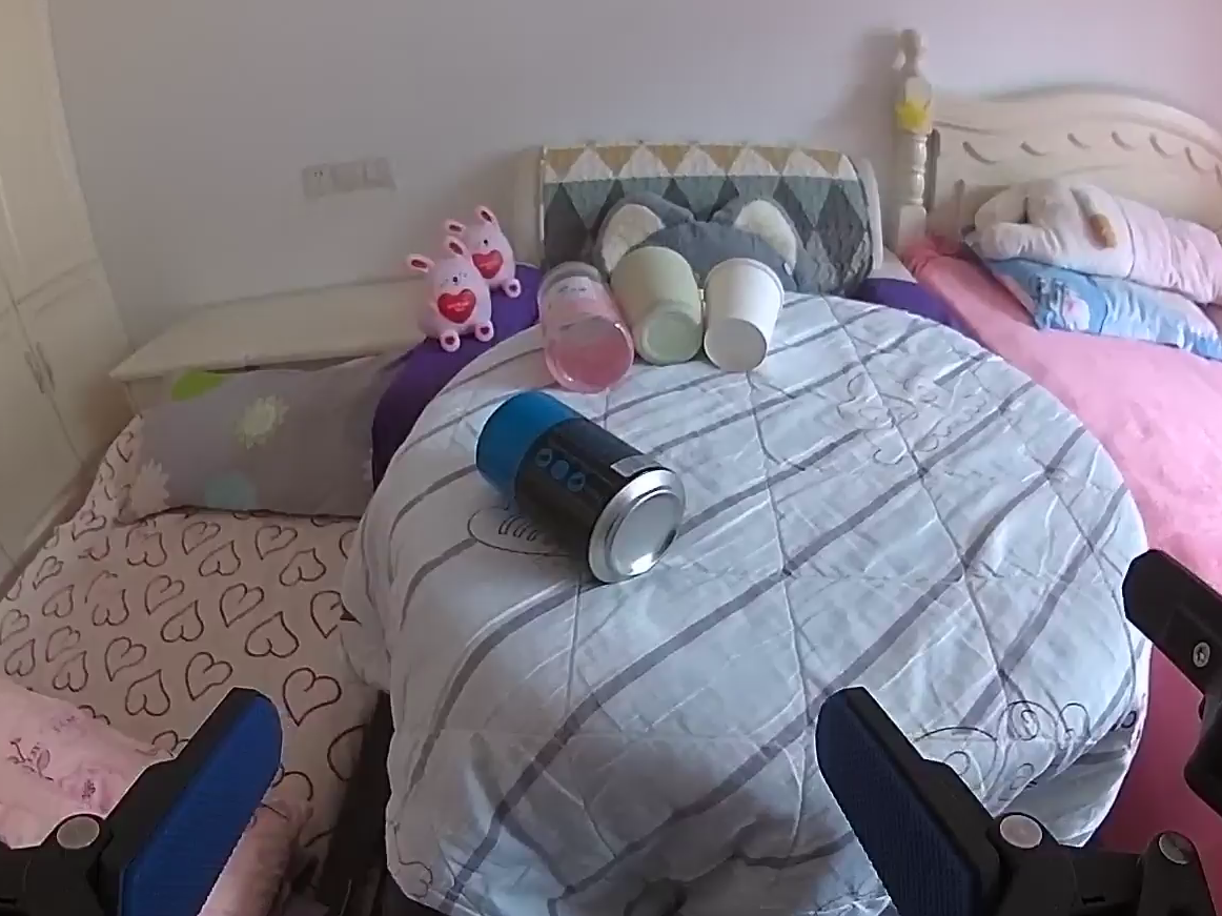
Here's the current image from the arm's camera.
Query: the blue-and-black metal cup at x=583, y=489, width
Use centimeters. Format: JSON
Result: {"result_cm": 6.4}
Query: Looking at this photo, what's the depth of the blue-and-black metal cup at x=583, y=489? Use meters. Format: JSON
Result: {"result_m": 0.317}
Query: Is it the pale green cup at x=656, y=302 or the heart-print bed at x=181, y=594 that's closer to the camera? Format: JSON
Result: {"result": "pale green cup"}
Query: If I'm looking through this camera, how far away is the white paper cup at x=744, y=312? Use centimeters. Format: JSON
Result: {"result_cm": 48.8}
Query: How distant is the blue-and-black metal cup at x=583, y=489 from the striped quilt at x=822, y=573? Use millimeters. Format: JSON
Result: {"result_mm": 137}
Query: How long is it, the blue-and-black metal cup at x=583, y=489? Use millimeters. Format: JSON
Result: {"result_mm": 123}
